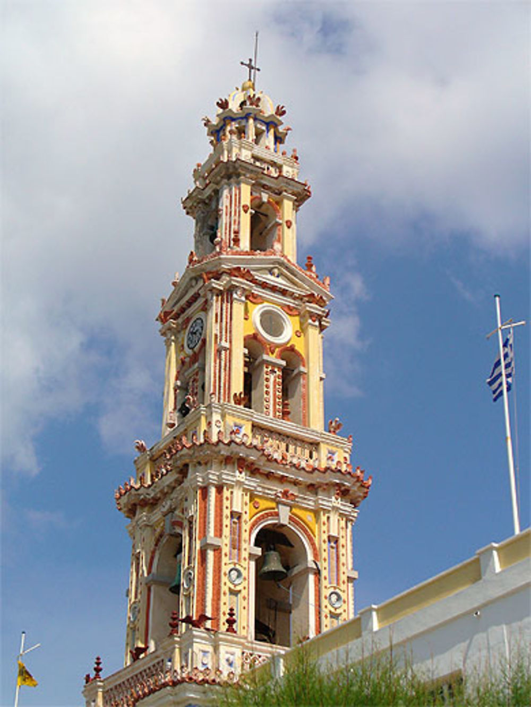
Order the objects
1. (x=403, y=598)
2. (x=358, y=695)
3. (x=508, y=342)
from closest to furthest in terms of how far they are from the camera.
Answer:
(x=358, y=695), (x=403, y=598), (x=508, y=342)

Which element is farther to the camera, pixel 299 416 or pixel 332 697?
pixel 299 416

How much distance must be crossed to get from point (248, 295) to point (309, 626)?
10295 mm

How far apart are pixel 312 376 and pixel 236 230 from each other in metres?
5.58

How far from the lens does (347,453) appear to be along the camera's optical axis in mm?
31859

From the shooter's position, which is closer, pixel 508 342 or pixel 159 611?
pixel 508 342

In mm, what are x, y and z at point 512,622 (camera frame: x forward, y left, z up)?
(17391, -3946, -4307)

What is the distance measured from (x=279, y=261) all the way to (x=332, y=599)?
10979 millimetres

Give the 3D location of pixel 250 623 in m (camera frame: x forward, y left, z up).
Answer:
(27.44, 0.38, -6.83)

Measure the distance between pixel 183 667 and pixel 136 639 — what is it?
14.8 feet

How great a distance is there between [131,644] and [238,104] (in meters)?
19.9

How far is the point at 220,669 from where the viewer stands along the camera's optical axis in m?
25.5

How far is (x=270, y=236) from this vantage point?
121 feet

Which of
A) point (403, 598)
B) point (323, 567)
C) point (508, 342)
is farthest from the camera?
point (323, 567)

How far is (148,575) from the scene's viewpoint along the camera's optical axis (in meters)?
30.3

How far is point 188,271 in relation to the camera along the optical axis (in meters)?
34.5

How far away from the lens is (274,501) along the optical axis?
97.9ft

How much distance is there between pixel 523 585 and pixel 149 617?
14.7 metres

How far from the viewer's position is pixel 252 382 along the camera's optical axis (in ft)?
108

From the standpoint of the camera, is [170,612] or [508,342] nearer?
[508,342]

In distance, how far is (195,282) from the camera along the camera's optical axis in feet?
113

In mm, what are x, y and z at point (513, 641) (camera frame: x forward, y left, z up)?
(17203, -3920, -4563)

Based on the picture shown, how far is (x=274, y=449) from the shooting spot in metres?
30.4
